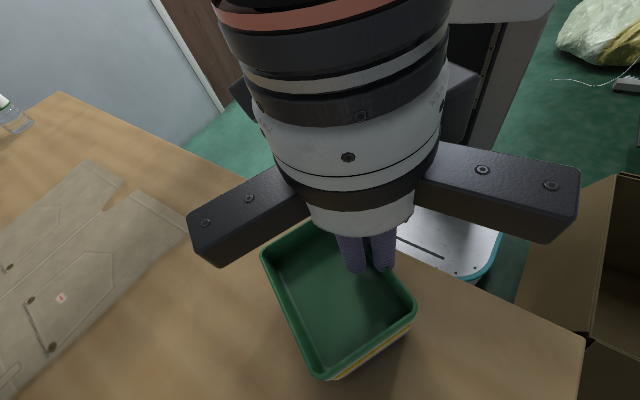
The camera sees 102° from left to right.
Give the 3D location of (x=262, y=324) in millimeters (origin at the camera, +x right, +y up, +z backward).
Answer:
(-63, -137, -285)

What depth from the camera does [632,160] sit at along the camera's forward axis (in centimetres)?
113.6

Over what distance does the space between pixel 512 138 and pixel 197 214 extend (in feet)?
5.40

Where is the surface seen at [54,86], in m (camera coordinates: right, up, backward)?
(-1.322, 0.565, -1.293)

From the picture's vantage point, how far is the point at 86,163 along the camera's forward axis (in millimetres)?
546

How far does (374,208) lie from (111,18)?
1953 mm

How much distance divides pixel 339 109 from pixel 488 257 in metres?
0.90

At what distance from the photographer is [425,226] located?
887mm

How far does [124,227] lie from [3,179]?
45.7 cm

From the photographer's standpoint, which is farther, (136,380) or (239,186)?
(136,380)

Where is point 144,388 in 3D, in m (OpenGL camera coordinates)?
(-0.184, -0.198, -0.273)

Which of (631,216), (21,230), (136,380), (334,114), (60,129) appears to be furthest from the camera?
(631,216)

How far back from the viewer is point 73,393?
0.936 ft

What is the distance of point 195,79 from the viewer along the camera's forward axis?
183.6cm

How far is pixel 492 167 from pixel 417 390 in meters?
0.22

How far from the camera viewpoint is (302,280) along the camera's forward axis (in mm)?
231

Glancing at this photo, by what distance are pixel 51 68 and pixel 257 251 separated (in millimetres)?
1690

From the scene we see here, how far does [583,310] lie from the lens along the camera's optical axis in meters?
0.55

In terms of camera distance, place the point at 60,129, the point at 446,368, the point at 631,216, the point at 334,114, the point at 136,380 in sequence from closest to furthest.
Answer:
the point at 334,114, the point at 446,368, the point at 136,380, the point at 60,129, the point at 631,216

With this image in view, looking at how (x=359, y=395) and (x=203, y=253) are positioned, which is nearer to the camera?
(x=203, y=253)

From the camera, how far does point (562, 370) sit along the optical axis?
213mm

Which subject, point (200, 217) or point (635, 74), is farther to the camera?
point (635, 74)

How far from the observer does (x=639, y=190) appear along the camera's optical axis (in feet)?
2.24
